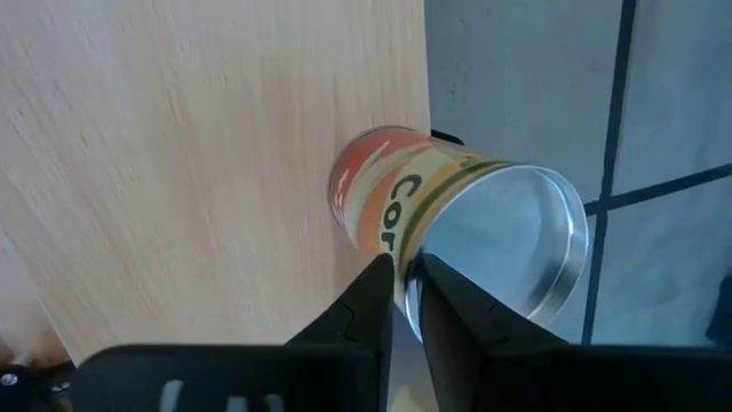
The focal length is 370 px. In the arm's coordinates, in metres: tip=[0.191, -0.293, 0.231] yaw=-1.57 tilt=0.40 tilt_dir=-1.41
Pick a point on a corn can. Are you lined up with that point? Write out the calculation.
Corn can: at (458, 218)
Spot straight below the gripper: (363, 232)
Offset right in the picture ~ 0.022 m
Offset up in the picture ~ 0.012 m
Picture right, in the arm's axes = (cos(yaw), sin(yaw)) = (cos(-1.57), sin(-1.57)) = (0.001, -1.000)
Picture up, in the arm's axes = (-sin(yaw), cos(yaw)) = (1.000, 0.001)
Move = offset right * picture right + offset up * picture up = 0.022 * (0.001, -1.000) + 0.012 * (1.000, 0.001) = (0.012, -0.022) m
Target = tip + move = (0.191, -0.293) + (0.012, -0.022) = (0.203, -0.315) m
Length of the move = sqrt(0.012**2 + (-0.022)**2) = 0.025 m
Lined up (within 0.02 m)? 0.025 >= 0.02, so no
